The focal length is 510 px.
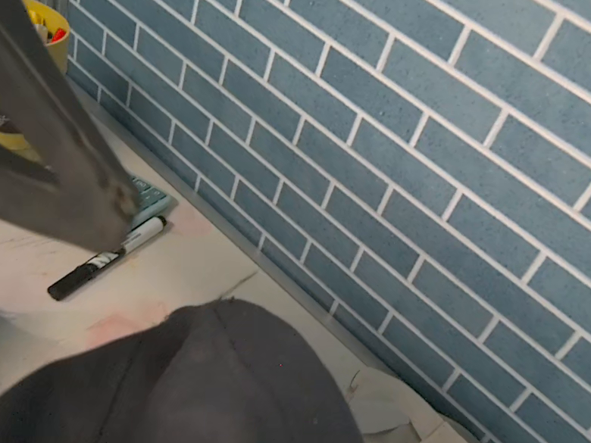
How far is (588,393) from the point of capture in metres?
0.453

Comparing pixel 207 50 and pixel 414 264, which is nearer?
pixel 414 264

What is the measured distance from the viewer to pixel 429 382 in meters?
0.569

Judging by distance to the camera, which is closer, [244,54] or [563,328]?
[563,328]

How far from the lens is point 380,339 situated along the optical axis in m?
0.597

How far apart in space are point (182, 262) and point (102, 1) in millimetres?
376

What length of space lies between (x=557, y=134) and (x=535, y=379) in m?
0.229

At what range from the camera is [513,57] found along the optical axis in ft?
1.337

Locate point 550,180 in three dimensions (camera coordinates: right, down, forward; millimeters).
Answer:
(223, -33, 418)

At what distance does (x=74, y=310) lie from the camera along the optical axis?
51.7 cm

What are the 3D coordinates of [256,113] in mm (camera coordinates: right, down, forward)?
(-42, -120, 616)

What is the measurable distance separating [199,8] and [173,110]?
14.1cm

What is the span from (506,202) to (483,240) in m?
0.044

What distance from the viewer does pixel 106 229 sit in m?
0.117

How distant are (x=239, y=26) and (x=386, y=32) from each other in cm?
19.3

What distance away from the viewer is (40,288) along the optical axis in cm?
52.3

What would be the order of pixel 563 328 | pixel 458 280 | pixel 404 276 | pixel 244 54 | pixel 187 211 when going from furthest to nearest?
1. pixel 187 211
2. pixel 244 54
3. pixel 404 276
4. pixel 458 280
5. pixel 563 328

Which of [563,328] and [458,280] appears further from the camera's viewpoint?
[458,280]

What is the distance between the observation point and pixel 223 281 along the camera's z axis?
0.607 m

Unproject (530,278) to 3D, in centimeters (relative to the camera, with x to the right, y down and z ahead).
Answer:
(22.2, 5.0, 45.6)

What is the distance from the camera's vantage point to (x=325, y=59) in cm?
52.7

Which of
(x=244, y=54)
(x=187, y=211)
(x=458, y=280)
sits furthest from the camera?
(x=187, y=211)

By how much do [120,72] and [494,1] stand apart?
542 mm
